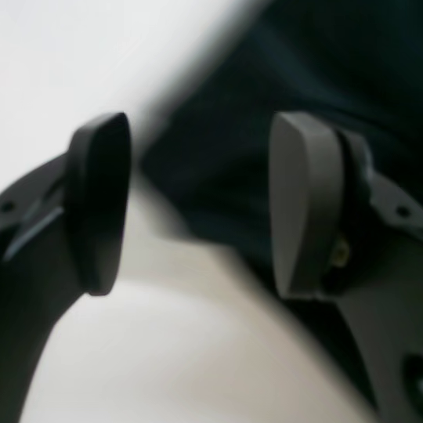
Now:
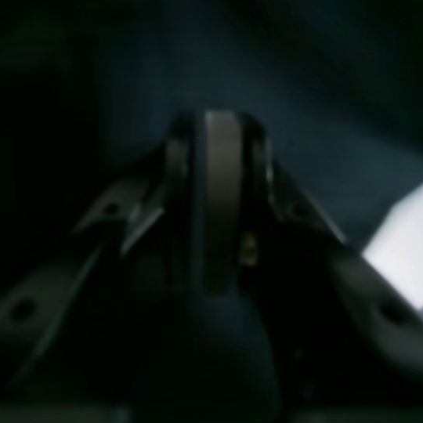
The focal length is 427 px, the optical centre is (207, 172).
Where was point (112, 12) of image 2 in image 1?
out of view
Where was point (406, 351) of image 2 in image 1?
on the gripper
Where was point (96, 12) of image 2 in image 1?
out of view
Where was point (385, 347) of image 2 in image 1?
on the gripper
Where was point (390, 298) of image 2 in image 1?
on the gripper
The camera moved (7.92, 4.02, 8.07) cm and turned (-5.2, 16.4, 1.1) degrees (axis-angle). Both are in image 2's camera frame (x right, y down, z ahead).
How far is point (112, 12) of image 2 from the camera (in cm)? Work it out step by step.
Match in image 1: out of view, so can't triangulate
Estimated depth: about 14.5 cm
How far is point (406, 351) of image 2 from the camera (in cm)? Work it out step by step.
Match in image 1: it moves with the camera, so can't triangulate
Estimated depth: about 5.5 cm
